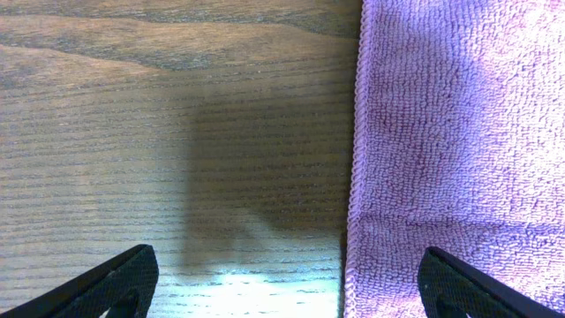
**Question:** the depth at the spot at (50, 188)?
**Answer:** In camera coordinates, the spot at (50, 188) has a depth of 12.4 cm.

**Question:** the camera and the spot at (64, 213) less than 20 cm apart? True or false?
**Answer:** True

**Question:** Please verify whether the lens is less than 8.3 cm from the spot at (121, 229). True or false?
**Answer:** False

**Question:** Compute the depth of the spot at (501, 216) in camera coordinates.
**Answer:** The camera is separated from the spot at (501, 216) by 11.2 cm.

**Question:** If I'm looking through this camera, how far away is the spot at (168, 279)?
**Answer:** Looking through the camera, the spot at (168, 279) is about 12.3 cm away.

